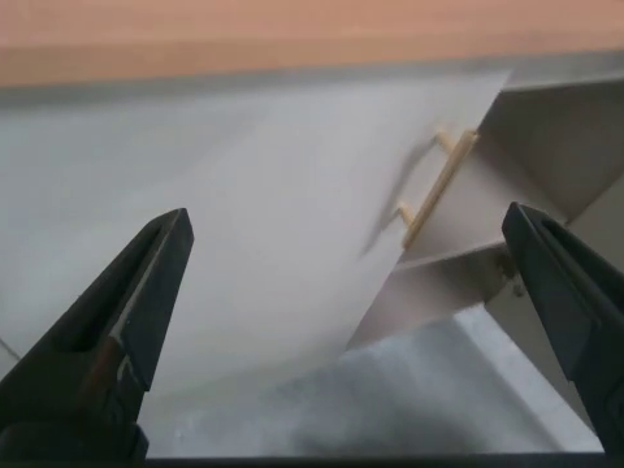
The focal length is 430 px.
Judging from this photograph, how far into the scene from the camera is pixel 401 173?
1.007 ft

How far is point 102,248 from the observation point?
21.7 cm

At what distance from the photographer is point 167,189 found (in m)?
0.20

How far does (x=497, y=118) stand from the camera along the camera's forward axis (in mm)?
779

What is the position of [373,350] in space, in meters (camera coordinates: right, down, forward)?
(0.137, 0.258, 0.931)

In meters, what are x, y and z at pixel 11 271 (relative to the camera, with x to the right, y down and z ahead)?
(-0.144, 0.018, 0.202)

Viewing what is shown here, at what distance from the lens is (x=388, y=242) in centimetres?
41.6

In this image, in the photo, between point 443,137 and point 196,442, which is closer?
point 443,137

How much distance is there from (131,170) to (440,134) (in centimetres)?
19.7

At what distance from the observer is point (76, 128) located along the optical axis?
154 millimetres

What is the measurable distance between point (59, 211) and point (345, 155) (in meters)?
0.15

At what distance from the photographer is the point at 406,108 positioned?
0.24 meters

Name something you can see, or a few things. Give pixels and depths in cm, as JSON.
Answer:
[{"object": "door handle", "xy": [438, 182], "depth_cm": 32.1}]

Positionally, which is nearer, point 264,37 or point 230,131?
point 264,37

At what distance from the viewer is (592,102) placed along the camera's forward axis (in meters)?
0.60

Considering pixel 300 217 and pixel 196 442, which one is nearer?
pixel 300 217

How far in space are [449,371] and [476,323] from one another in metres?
0.15

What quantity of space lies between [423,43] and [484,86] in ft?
0.35
